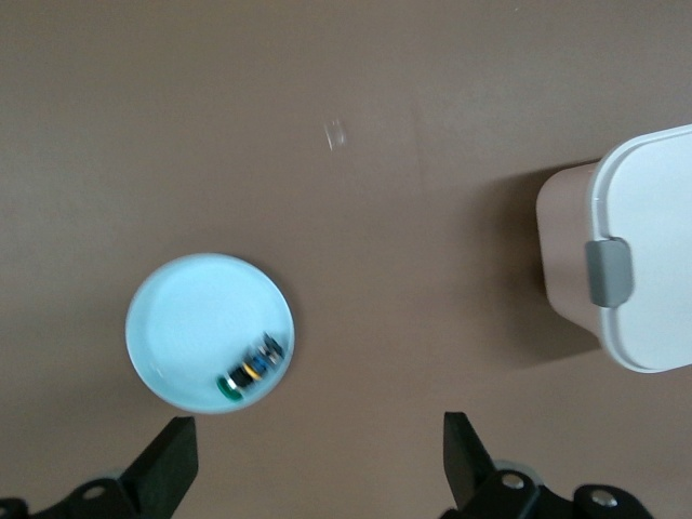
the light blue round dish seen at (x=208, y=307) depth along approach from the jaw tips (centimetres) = 32.7
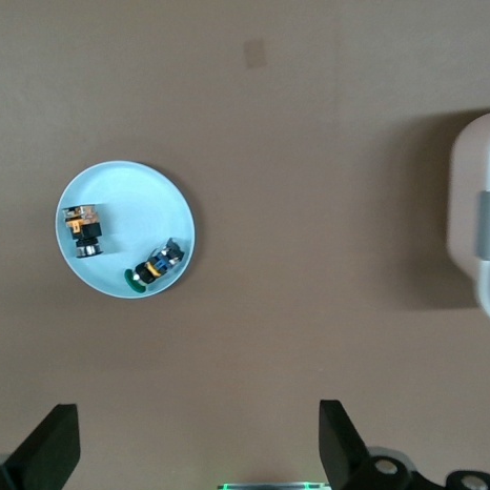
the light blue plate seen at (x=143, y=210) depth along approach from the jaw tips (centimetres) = 38.7
